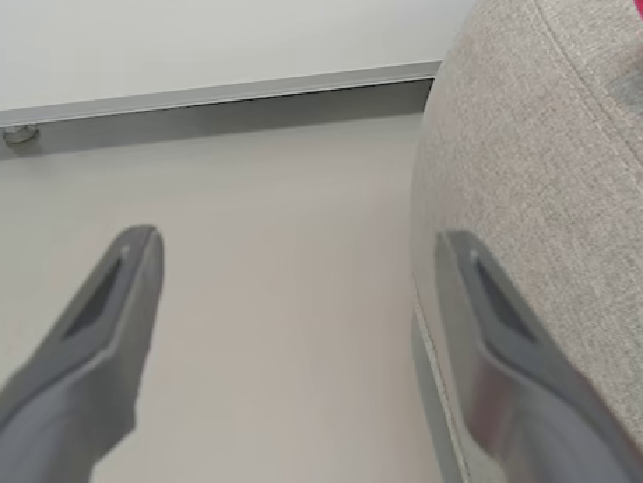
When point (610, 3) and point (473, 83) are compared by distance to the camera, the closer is point (610, 3).
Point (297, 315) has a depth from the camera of 0.584 metres.
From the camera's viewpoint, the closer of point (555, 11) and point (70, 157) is point (555, 11).
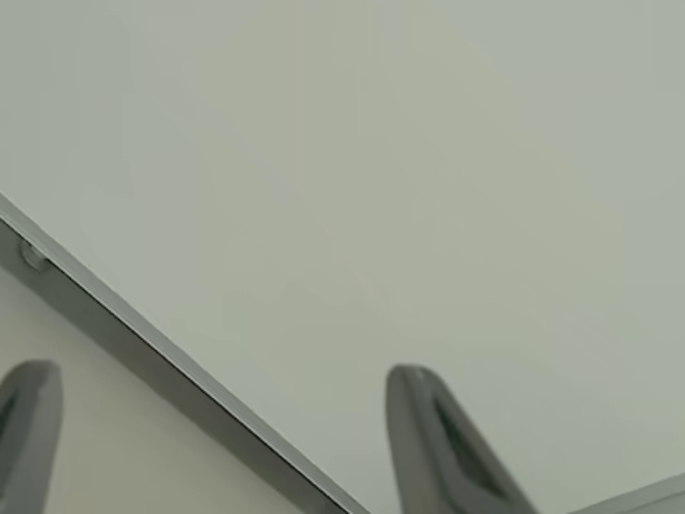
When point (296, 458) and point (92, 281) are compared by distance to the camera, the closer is point (92, 281).
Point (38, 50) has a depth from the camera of 0.564 metres.
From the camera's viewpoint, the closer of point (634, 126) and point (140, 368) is point (634, 126).
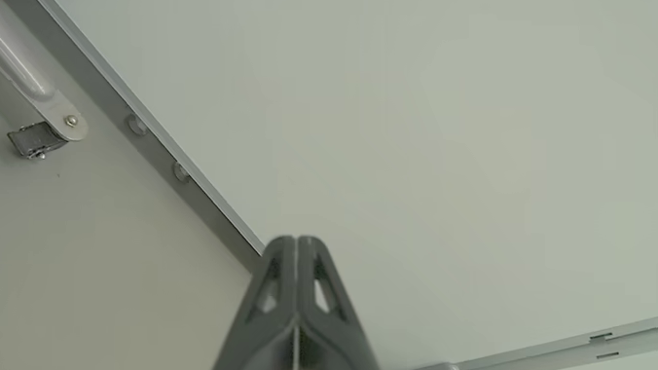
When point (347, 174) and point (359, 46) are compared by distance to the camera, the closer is point (359, 46).
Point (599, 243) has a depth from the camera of 0.688 metres.
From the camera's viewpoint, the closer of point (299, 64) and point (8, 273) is point (8, 273).
